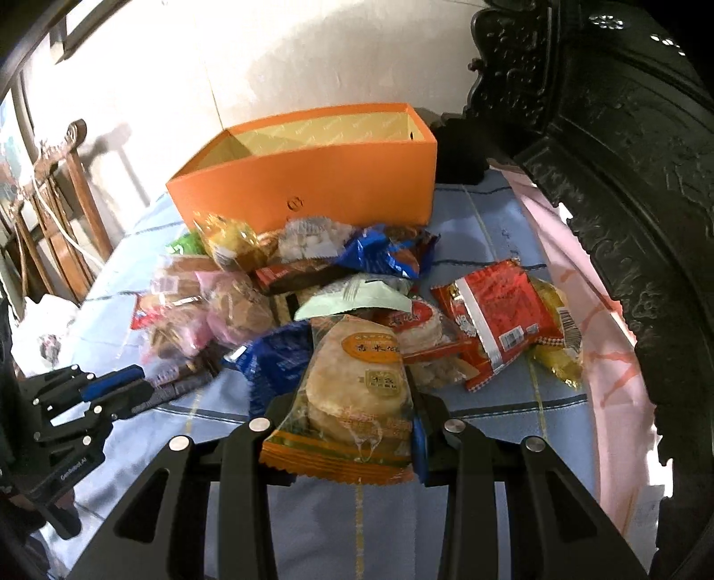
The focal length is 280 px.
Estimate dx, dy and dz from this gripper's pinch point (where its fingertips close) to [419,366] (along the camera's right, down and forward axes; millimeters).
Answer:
(46, 10, 71)

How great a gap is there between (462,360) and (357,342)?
0.418 feet

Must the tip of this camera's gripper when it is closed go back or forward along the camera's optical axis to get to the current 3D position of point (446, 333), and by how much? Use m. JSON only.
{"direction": "forward", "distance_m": 0.069}

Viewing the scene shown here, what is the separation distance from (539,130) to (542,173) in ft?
0.29

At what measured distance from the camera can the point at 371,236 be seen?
25.3 centimetres

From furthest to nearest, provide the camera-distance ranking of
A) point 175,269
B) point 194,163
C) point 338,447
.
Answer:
point 194,163
point 175,269
point 338,447

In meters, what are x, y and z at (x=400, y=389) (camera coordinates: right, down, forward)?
(0.014, 0.029, 0.090)

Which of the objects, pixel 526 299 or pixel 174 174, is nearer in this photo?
pixel 526 299

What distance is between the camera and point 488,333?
0.20 metres

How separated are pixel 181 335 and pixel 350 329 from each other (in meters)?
0.18

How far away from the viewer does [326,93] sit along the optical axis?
1.178 ft

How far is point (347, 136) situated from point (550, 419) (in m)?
0.49

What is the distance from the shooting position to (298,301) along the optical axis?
25.2 cm

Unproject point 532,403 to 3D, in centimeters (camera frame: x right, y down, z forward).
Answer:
(15.0, 8.5, 19.1)

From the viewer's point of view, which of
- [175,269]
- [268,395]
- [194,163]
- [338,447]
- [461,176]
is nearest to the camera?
[338,447]

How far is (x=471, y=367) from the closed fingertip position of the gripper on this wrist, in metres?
0.11

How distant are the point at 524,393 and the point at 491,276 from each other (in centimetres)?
10.7

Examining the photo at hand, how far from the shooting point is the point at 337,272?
25.7 cm

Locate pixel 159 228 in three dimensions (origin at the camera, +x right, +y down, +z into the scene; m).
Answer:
(-0.375, -0.144, 0.406)

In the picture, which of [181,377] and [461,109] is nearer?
[181,377]

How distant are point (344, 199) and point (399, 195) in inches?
2.47

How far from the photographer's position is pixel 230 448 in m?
0.06

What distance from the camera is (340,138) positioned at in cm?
41.8

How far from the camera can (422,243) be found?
0.27m

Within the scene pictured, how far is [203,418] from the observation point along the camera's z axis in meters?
0.20

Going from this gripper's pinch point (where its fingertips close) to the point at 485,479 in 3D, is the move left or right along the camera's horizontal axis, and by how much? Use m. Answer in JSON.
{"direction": "right", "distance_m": 0.030}

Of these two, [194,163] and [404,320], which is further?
[194,163]
